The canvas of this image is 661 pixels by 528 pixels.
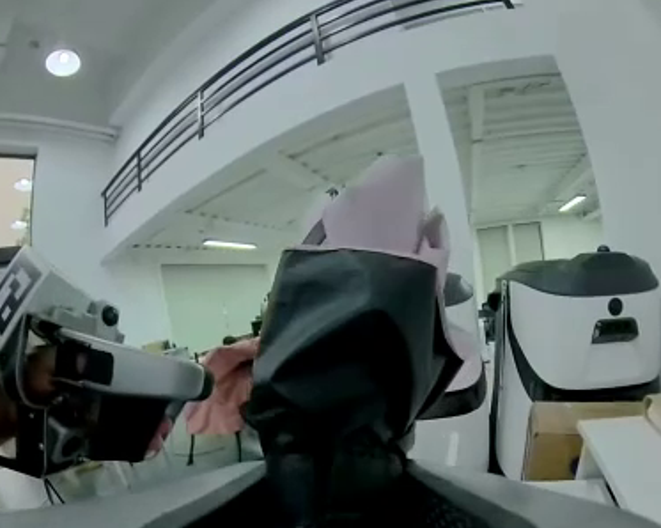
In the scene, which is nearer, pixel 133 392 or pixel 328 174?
pixel 133 392

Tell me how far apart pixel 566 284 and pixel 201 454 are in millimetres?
2495

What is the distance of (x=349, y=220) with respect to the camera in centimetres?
10.8

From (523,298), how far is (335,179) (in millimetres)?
3203

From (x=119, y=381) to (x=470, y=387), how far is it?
101.7 cm

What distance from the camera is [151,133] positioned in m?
3.493

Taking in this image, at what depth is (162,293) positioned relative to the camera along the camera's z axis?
4.968 m

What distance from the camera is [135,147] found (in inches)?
149.19

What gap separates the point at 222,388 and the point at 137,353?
158.0 cm

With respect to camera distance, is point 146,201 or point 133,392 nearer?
point 133,392

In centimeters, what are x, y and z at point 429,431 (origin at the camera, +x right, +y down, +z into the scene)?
(37.0, 59.7, 81.3)

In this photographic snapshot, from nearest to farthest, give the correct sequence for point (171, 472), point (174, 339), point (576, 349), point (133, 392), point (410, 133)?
1. point (133, 392)
2. point (576, 349)
3. point (171, 472)
4. point (410, 133)
5. point (174, 339)

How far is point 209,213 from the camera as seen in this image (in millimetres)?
4031

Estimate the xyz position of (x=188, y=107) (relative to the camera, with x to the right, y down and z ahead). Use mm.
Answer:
(-1757, -2061, 3107)

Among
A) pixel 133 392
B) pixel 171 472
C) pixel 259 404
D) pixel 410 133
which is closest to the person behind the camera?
pixel 259 404

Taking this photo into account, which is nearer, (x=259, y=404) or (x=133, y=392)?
(x=259, y=404)

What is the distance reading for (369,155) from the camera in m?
3.178

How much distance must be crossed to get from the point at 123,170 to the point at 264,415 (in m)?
5.407

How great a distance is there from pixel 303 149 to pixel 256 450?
2.864 m

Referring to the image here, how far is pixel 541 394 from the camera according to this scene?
678mm

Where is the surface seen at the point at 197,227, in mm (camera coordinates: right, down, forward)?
(-2244, -682, 4391)

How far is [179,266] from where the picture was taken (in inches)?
207.57

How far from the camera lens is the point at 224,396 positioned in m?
1.444
